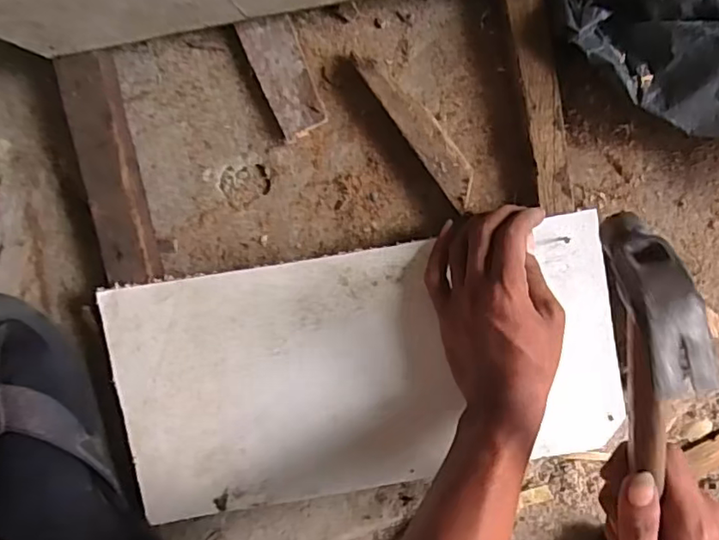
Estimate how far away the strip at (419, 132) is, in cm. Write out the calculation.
Endpoints: (353, 53), (465, 210)
Actual size ≈ 14.0 cm
Apparent size = √((465 - 353)² + (210 - 53)²) = 193 px
Focal length ≈ 580 px
Distance from the camera = focal length · actual size / apparent size = 580 · 14.0 / 193 = 42.1 cm
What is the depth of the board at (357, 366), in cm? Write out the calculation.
Endpoints: (120, 409), (612, 326)
Actual size ≈ 36.2 cm
Apparent size = √((612 - 120)² + (409 - 326)²) = 499 px
Distance from the camera = focal length · actual size / apparent size = 580 · 36.2 / 499 = 42.1 cm
